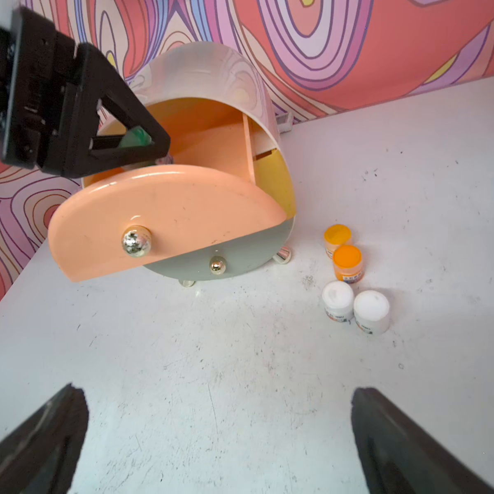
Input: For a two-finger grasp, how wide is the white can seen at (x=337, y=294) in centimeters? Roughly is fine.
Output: 3 cm
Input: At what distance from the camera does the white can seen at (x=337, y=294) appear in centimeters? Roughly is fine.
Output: 31 cm
